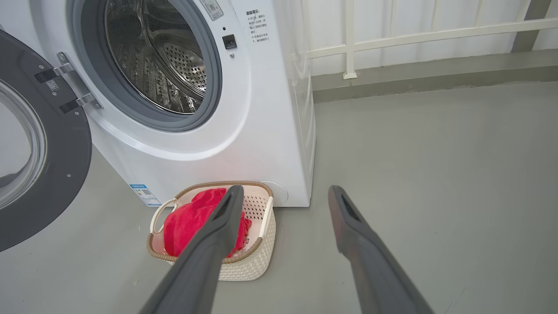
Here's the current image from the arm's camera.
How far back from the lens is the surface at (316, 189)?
It's roughly 73.8 cm from the lens.
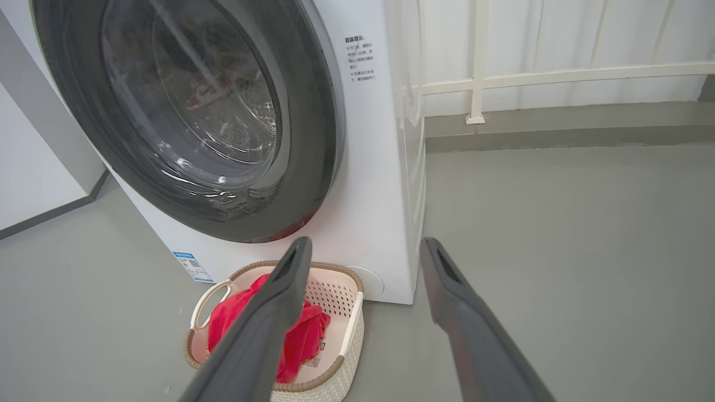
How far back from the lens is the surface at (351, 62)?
It's roughly 32.7 cm from the lens.
